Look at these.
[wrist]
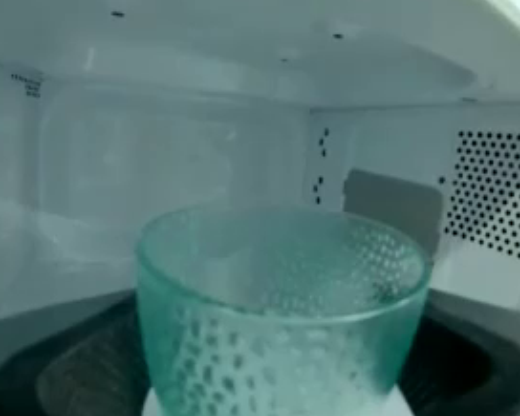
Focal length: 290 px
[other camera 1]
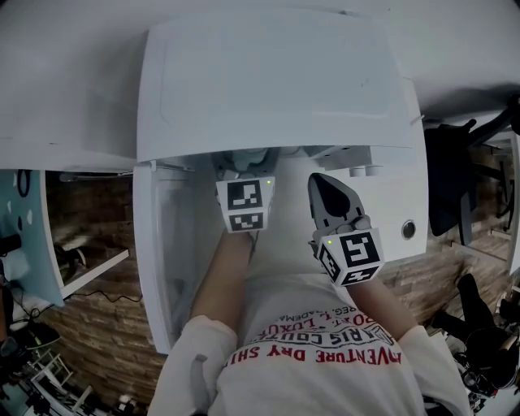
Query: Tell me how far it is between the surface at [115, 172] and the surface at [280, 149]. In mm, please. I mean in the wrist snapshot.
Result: 189 mm
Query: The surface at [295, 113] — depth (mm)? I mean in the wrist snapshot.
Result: 337 mm
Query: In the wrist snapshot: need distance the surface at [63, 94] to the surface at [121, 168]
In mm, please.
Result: 95 mm
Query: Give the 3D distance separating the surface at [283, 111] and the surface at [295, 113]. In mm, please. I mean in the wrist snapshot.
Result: 16 mm
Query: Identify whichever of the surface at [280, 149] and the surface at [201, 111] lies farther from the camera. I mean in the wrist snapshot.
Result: the surface at [280, 149]
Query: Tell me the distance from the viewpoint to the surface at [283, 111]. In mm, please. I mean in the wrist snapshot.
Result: 330 mm
